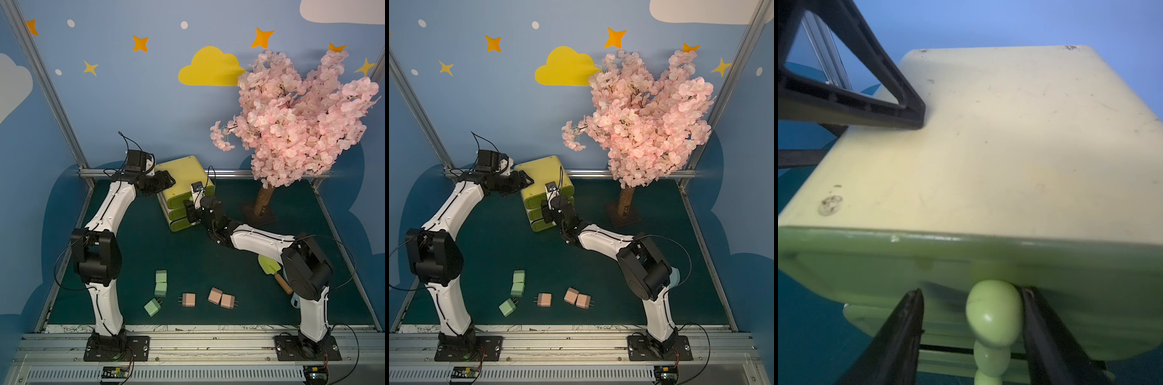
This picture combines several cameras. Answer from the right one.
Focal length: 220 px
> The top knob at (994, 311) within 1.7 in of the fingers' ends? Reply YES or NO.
YES
